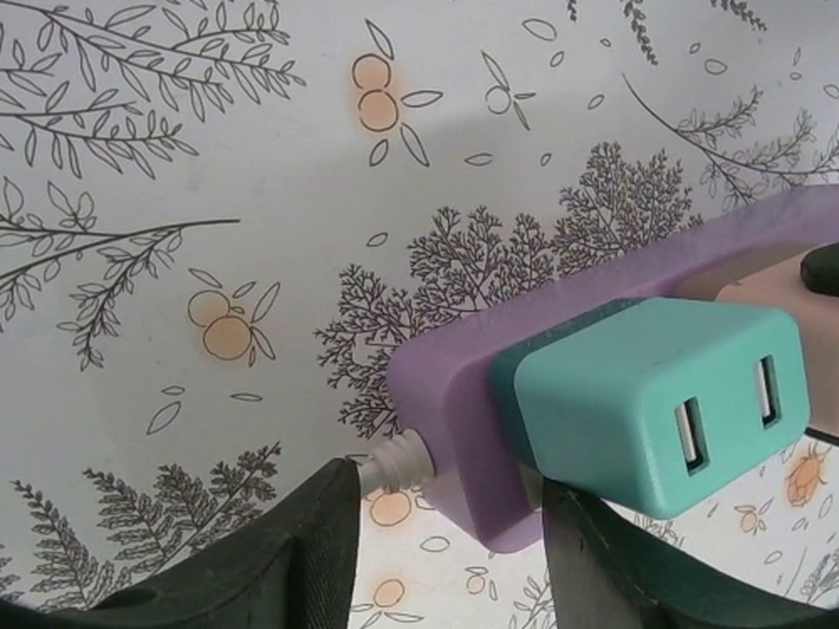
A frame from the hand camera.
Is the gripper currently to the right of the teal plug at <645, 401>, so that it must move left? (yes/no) No
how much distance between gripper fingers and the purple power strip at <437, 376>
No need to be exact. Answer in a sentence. The Euclidean distance from the gripper fingertips to the purple power strip at <437, 376> is 1 inch.
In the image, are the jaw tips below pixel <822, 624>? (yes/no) No.
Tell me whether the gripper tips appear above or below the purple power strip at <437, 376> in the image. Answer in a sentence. The gripper tips appear below the purple power strip at <437, 376> in the image.
